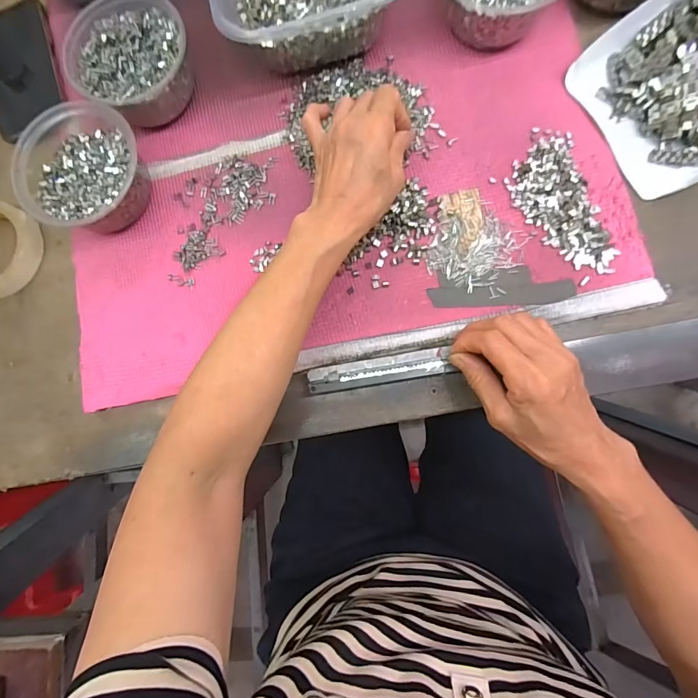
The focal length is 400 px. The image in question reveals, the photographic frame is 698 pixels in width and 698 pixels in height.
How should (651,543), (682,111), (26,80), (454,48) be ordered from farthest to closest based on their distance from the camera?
(26,80) → (454,48) → (682,111) → (651,543)

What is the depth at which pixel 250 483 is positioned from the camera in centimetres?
87.6

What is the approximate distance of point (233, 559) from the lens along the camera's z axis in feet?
0.844

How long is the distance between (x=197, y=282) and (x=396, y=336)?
0.198 meters

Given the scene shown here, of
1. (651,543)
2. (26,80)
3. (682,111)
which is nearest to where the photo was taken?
(651,543)

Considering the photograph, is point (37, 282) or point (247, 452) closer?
point (247, 452)

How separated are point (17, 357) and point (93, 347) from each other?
0.089 m

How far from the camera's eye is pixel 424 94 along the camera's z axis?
1.274ft

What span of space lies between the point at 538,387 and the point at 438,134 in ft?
0.844

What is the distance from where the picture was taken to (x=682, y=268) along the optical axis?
366 millimetres

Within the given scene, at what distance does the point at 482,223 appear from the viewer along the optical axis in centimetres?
36.9

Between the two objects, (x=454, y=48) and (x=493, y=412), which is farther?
(x=454, y=48)

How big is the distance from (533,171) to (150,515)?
40.5cm

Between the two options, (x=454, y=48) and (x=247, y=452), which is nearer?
(x=247, y=452)

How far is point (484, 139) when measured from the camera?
0.380m

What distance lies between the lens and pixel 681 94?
348 mm

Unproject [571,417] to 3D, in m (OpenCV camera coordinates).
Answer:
(0.150, 0.046, 0.278)

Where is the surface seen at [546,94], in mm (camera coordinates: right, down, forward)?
(184, -238, 381)

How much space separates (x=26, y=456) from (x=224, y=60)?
0.445 metres

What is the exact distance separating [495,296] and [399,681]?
11.47 inches

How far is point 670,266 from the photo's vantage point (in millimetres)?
369

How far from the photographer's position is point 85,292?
0.387 m

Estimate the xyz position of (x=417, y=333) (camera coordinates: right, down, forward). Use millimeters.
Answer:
(60, -14, 363)
